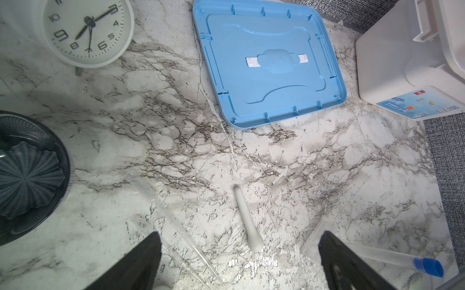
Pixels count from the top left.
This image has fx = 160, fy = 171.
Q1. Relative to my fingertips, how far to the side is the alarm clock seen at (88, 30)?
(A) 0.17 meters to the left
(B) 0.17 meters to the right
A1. A

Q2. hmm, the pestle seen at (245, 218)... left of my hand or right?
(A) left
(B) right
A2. B

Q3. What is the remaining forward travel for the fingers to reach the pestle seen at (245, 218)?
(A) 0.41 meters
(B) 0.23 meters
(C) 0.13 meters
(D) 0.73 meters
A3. C

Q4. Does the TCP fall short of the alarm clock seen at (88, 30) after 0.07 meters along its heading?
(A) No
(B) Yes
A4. B

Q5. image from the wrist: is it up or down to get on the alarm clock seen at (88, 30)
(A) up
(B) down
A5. A

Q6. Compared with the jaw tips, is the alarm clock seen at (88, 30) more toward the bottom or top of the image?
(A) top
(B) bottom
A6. A

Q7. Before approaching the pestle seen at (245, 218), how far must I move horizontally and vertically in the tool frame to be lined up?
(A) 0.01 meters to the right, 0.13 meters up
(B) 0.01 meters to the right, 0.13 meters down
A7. B

